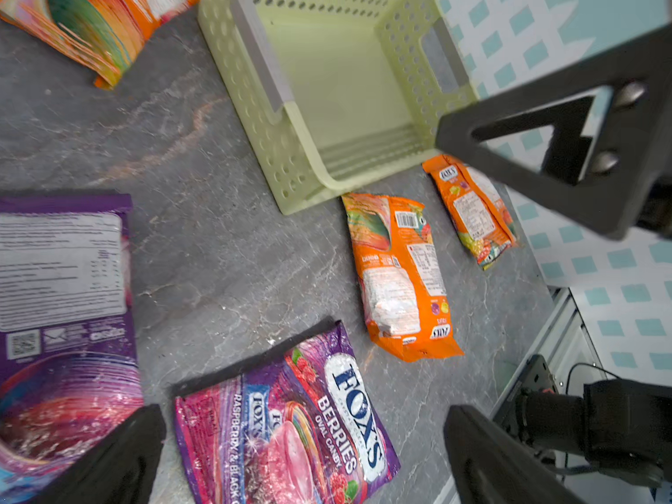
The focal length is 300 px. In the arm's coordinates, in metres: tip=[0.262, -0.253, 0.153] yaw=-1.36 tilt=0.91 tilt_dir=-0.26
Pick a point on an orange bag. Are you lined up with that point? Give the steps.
Orange bag: at (403, 288)
Going straight down, the gripper lands at: (204, 391)
Error right in the image: about 0.184 m
Error up in the image: about 0.081 m
Image right, in the arm's axes = (cos(yaw), sin(yaw)) = (cos(-1.36), sin(-1.36)) = (0.209, -0.978)
Image up, in the arm's axes = (-sin(yaw), cos(yaw)) = (0.978, 0.209)
Move = error right * image right + error up * image up = 0.184 * (0.209, -0.978) + 0.081 * (0.978, 0.209) = (0.118, -0.163) m
Goal = tip + move = (0.262, -0.253) + (0.118, -0.163) = (0.380, -0.416) m
Length of the move = sqrt(0.118^2 + (-0.163)^2) = 0.201 m
Lined up (within 0.02 m)? 0.201 >= 0.02, so no
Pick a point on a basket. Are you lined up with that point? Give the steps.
Basket: at (335, 71)
Going straight down, the gripper lands at: (204, 391)
Error right in the image: about 0.126 m
Error up in the image: about 0.331 m
Image right, in the arm's axes = (cos(yaw), sin(yaw)) = (cos(-1.36), sin(-1.36)) = (0.209, -0.978)
Image up, in the arm's axes = (-sin(yaw), cos(yaw)) = (0.978, 0.209)
Move = error right * image right + error up * image up = 0.126 * (0.209, -0.978) + 0.331 * (0.978, 0.209) = (0.350, -0.054) m
Goal = tip + move = (0.262, -0.253) + (0.350, -0.054) = (0.612, -0.307) m
Length of the move = sqrt(0.350^2 + (-0.054)^2) = 0.354 m
Lined up (within 0.02 m)? 0.354 >= 0.02, so no
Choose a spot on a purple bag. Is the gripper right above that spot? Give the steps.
Purple bag: at (287, 452)
Going straight down, the gripper lands at: (204, 391)
Error right in the image: about 0.058 m
Error up in the image: about -0.039 m
Image right, in the arm's axes = (cos(yaw), sin(yaw)) = (cos(-1.36), sin(-1.36)) = (0.209, -0.978)
Image up, in the arm's axes = (-sin(yaw), cos(yaw)) = (0.978, 0.209)
Move = error right * image right + error up * image up = 0.058 * (0.209, -0.978) + (-0.039) * (0.978, 0.209) = (-0.026, -0.065) m
Goal = tip + move = (0.262, -0.253) + (-0.026, -0.065) = (0.236, -0.318) m
Length of the move = sqrt((-0.026)^2 + (-0.065)^2) = 0.070 m
Lined up (within 0.02 m)? 0.070 >= 0.02, so no
